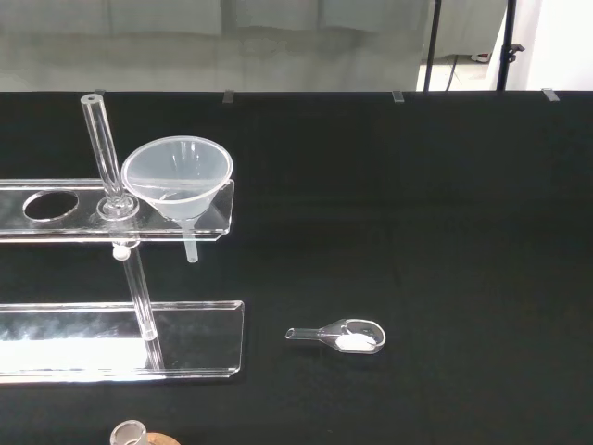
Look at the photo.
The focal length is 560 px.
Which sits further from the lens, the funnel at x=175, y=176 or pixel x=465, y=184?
pixel x=465, y=184

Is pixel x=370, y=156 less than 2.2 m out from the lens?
yep

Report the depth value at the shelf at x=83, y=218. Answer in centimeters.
~48.5 cm

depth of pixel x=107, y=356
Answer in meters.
~0.595 m

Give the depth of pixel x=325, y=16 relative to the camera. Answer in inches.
~55.5 in

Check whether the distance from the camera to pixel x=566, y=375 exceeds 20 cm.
yep

